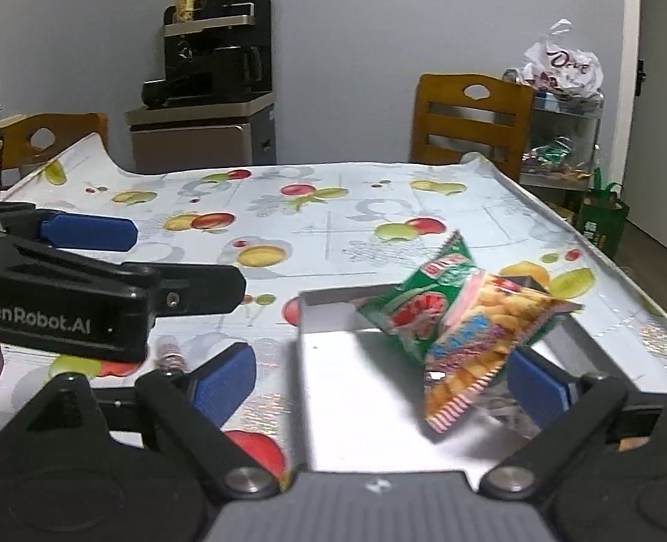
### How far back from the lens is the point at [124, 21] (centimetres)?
Around 143.1 centimetres.

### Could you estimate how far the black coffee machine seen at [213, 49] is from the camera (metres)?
Around 1.352 metres.

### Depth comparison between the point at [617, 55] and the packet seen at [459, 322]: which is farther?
The point at [617, 55].

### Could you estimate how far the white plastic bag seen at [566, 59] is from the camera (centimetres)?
Around 115.6 centimetres.

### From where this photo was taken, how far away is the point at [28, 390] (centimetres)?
Around 29.0 centimetres.

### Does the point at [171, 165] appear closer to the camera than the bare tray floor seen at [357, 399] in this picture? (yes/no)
No.

